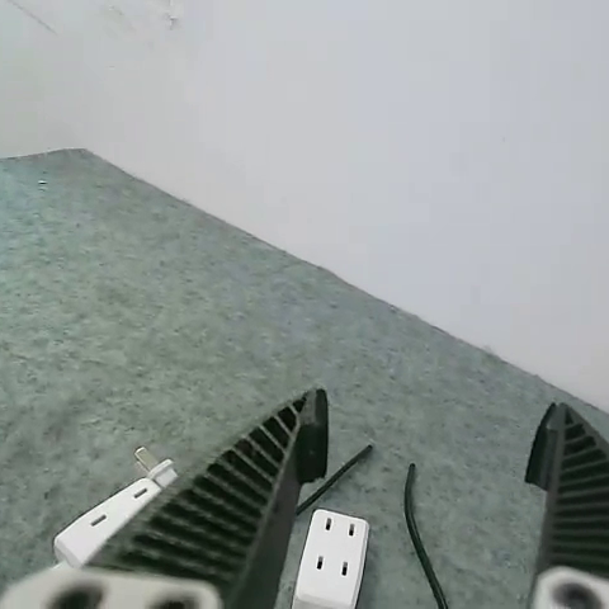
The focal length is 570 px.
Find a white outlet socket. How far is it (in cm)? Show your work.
Pixel: (330, 560)
Edges: (302, 557), (363, 568)
Size in pixels = √((363 − 302)² + (568 − 557)²) = 62 px
Real size ≈ 2.9 cm
Depth = focal length × real size ÷ size in pixels = 570 × 2.9 ÷ 62 = 26.7 cm
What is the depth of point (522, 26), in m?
0.434
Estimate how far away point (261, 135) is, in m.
0.583
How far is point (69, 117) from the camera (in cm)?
72.6
